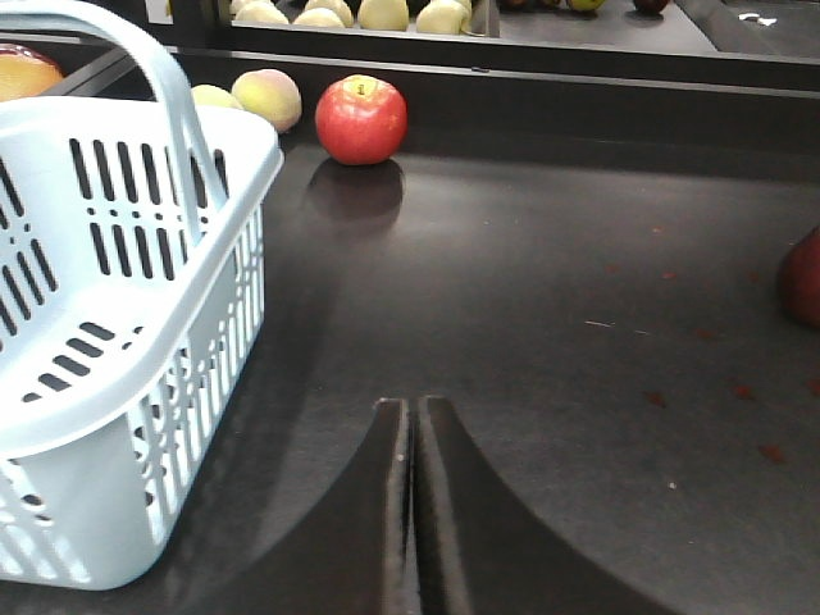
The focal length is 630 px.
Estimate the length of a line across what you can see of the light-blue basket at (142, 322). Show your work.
True size ≈ 25.0 cm
Endpoints: (142, 30), (142, 574)
Apparent size = 574 − 30 = 544 px
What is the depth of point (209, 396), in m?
0.363
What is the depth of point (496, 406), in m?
0.425
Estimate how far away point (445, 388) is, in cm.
43.7
